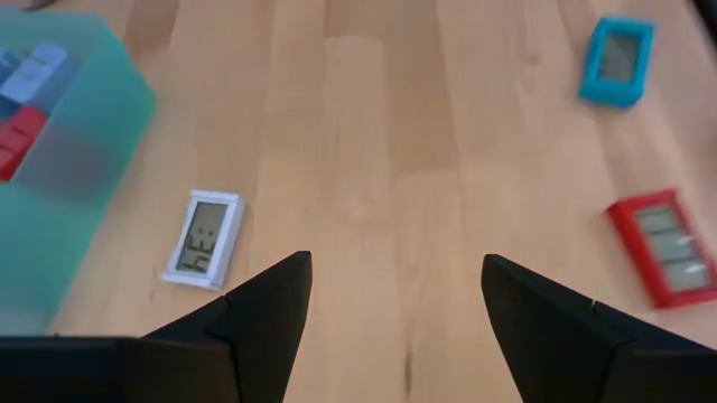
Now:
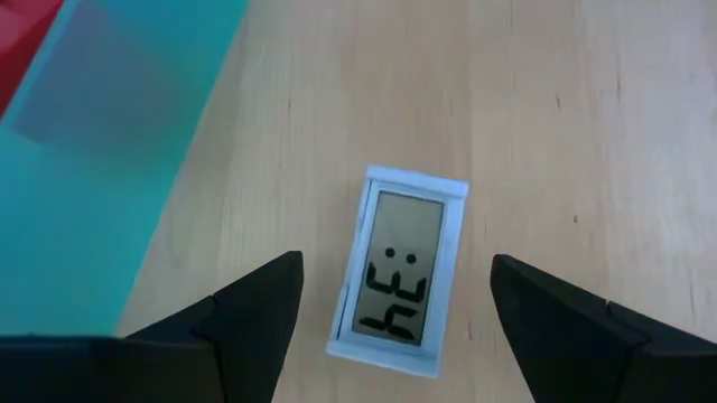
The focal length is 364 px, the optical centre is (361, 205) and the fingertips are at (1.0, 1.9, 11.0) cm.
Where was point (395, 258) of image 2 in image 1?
[203, 234]
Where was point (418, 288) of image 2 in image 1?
[211, 247]
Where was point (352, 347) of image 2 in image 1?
[174, 276]
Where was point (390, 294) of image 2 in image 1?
[198, 251]
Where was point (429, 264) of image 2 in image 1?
[218, 235]
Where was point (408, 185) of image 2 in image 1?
[211, 197]
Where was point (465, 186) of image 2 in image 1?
[237, 195]
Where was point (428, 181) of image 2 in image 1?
[221, 195]
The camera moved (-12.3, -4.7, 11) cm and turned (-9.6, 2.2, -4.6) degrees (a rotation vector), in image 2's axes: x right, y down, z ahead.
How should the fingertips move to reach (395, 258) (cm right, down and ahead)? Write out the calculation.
Same point in image 1: (203, 234)
Lens distortion: small
Corrected for the turn = (203, 234) rotated by (9.6, -2.2, 4.6) degrees = (186, 159)
Disparity in x = 186 − 395 = -209 px
Pixels from centre = 186 − 361 = -175 px
Depth = (focal length × move right − pixels from centre × move ahead) / disparity = (364 × (-12.3) − (-175) × 11) / (-209) = (-4477.2 − (-1925)) / (-209) = -2552.2 / (-209) = 12.2 cm
Right of the camera = (x − centre x) × depth / focal length = (395 − 361) × 12.2 / 364 = 1.1 cm
Down from the camera = (y − centre y) × depth / focal length = (258 − 205) × 12.2 / 364 = 1.8 cm
Offset = (right, down, depth) − fingertips = (1.1, 1.8, 12.2) − (1.0, 1.9, 11.0) = (0.1, -0.1, 1.2) cm
Between the fingers? maybe
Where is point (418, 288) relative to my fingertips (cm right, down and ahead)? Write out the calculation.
Same point in image 1: (211, 247)
Lens distortion: small
Corrected for the turn = (211, 247) rotated by (9.6, -2.2, 4.6) degrees = (194, 173)
Disparity in x = 194 − 418 = -224 px
Pixels from centre = 194 − 361 = -167 px
Depth = (focal length × move right − pixels from centre × move ahead) / disparity = (364 × (-12.3) − (-167) × 11) / (-224) = (-4477.2 − (-1837)) / (-224) = -2640.2 / (-224) = 11.8 cm
Right of the camera = (x − centre x) × depth / focal length = (418 − 361) × 11.8 / 364 = 1.8 cm
Down from the camera = (y − centre y) × depth / focal length = (288 − 205) × 11.8 / 364 = 2.7 cm
Offset = (right, down, depth) − fingertips = (1.8, 2.7, 11.8) − (1.0, 1.9, 11.0) = (0.8, 0.8, 0.8) cm
Between the fingers? maybe
